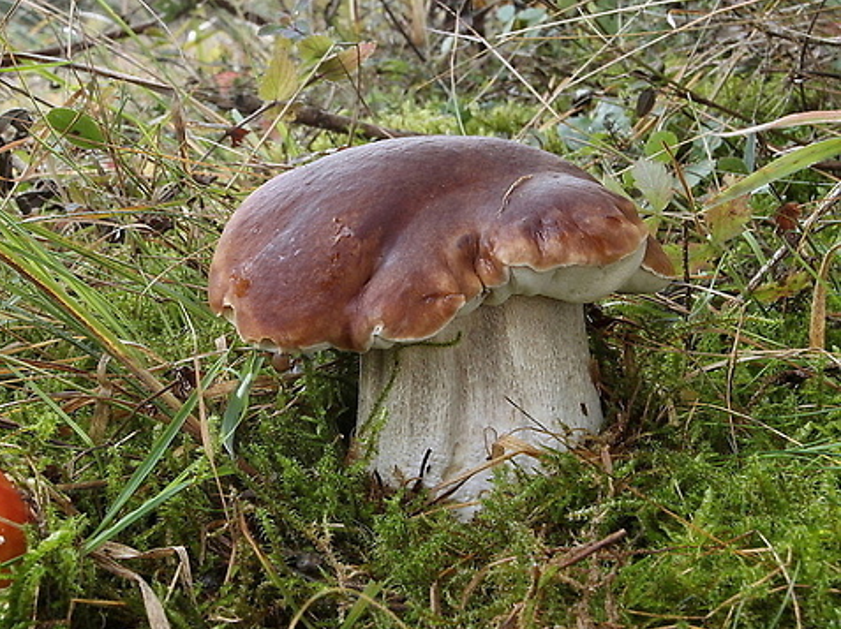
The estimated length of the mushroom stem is 0.091 m.
